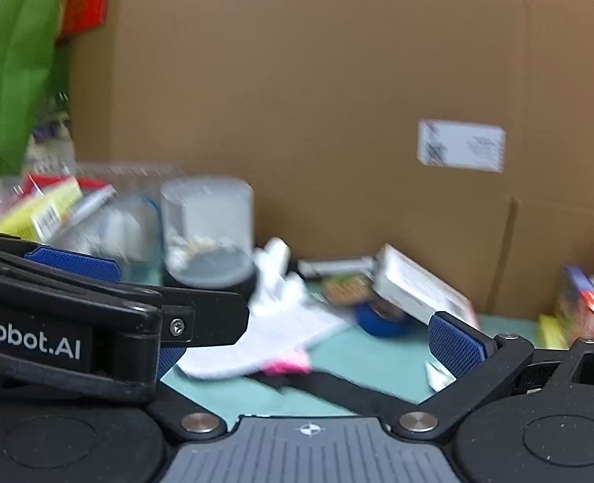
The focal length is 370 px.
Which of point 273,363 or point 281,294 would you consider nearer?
point 273,363

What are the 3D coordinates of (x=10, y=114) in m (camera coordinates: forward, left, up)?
(0.421, 0.445, 0.187)

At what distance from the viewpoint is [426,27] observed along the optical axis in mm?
287

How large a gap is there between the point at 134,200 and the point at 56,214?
10.9 cm

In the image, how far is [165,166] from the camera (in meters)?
0.45

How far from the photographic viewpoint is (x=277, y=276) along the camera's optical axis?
0.38m

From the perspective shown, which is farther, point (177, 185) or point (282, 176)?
point (282, 176)

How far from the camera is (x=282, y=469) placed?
48 millimetres

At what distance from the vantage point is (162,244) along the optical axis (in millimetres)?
459

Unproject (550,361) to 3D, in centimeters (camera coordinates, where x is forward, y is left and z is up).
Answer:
(7.7, -6.5, -3.2)

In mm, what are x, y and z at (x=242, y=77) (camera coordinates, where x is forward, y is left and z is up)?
(383, 62, 182)

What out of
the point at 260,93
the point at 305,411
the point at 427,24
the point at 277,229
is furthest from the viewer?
the point at 277,229

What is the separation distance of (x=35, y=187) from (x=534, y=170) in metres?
0.52

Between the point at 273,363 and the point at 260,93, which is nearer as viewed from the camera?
the point at 273,363

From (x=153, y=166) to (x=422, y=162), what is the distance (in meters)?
0.33

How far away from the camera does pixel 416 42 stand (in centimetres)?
29.6

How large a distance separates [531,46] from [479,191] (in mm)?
151

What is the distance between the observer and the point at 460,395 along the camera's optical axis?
65mm

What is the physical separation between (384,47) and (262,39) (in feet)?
0.44

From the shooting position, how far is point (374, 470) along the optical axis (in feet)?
0.15

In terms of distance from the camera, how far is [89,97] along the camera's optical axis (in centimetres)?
50.2

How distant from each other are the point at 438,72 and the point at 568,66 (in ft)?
0.43

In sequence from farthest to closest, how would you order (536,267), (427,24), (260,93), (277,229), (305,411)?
(277,229)
(260,93)
(536,267)
(427,24)
(305,411)
